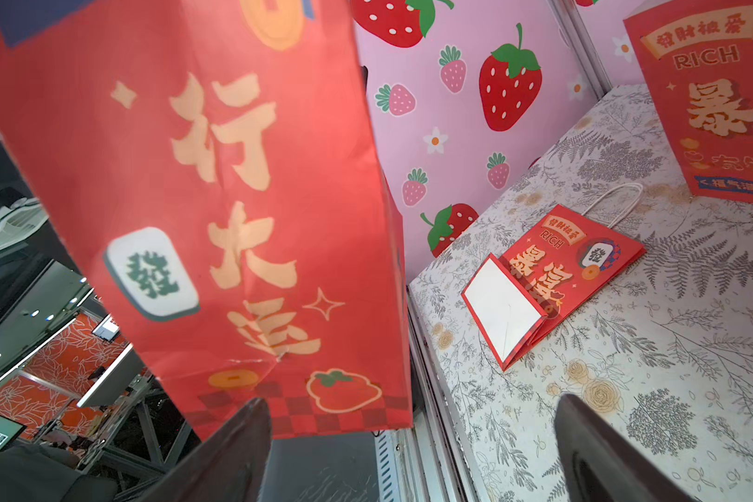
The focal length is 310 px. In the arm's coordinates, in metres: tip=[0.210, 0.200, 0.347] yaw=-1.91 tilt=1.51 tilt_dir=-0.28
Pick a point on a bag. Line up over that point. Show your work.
Bag: pixel (749, 45)
Going straight down, the gripper lands: below the picture
Error right in the picture ≈ 0.288 m
Error up in the picture ≈ 0.275 m
Picture right, in the arm's axes = (cos(yaw), sin(yaw)) = (cos(-1.91), sin(-1.91)) = (-0.333, -0.943)
Picture up, in the arm's axes = (-sin(yaw), cos(yaw)) = (0.943, -0.333)
Move = error right * picture right + error up * picture up = 0.288 * (-0.333, -0.943) + 0.275 * (0.943, -0.333) = (0.163, -0.363) m
Goal = tip + move = (0.210, 0.200) + (0.163, -0.363) = (0.373, -0.163) m
Length of the move = sqrt(0.163^2 + (-0.363)^2) = 0.398 m
Lined up to begin with (within 0.02 m)? 0.398 >= 0.02, so no
